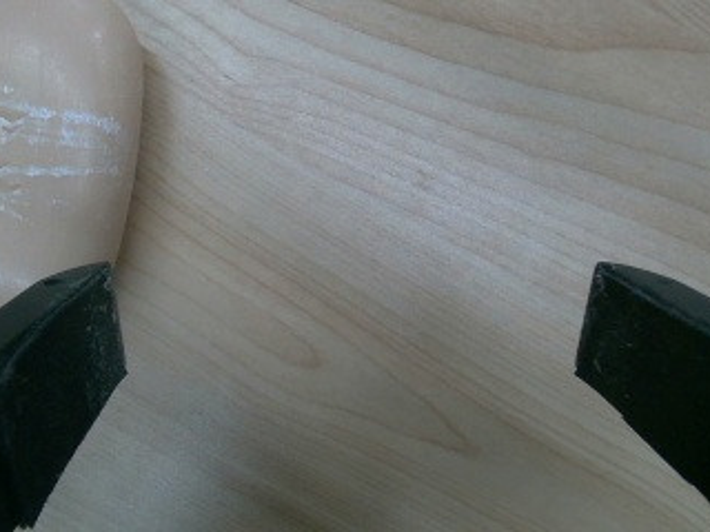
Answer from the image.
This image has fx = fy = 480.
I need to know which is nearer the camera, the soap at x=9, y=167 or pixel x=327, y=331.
The soap at x=9, y=167, by the look of it.

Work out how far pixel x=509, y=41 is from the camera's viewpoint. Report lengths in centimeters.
13.7 cm or so.

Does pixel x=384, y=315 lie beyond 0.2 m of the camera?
Nope.

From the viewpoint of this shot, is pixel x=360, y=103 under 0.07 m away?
Nope.

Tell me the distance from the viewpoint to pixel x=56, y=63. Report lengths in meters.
Its depth is about 0.105 m.

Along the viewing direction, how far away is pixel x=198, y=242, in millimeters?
132 mm.

